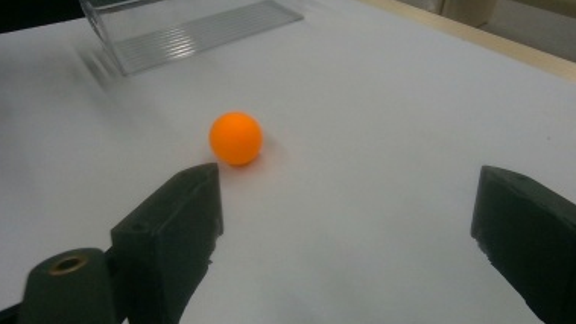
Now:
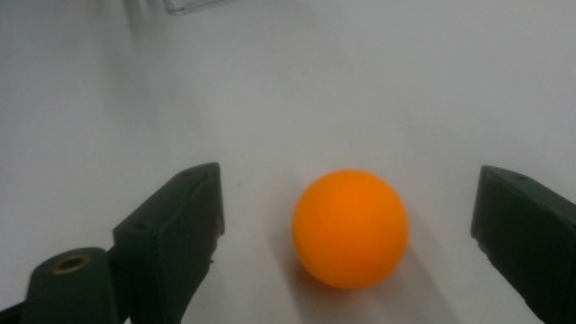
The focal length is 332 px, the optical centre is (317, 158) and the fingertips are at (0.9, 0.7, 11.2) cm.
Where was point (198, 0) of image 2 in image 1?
[142, 68]
